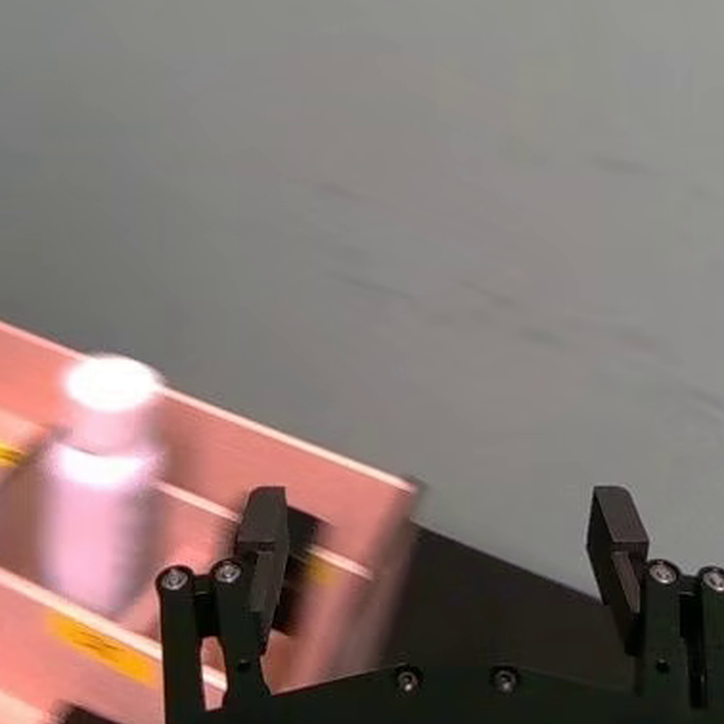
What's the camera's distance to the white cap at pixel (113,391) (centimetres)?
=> 29.2 centimetres
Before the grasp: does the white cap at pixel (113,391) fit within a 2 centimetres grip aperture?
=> no
